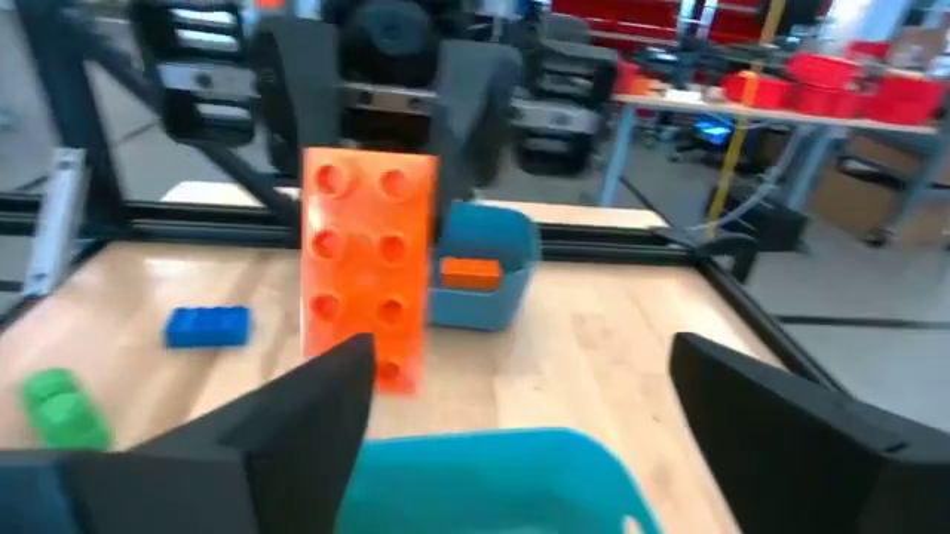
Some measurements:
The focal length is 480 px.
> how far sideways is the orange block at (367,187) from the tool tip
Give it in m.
left: 0.038 meters
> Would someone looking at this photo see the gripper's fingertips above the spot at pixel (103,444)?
yes
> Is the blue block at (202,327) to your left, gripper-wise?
yes
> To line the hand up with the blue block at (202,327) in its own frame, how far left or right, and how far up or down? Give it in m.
left: 0.248 meters, down: 0.135 meters
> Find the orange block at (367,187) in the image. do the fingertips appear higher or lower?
lower
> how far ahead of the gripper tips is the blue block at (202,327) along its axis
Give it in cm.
27.2 centimeters
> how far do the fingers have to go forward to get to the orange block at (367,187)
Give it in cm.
2.5 centimeters
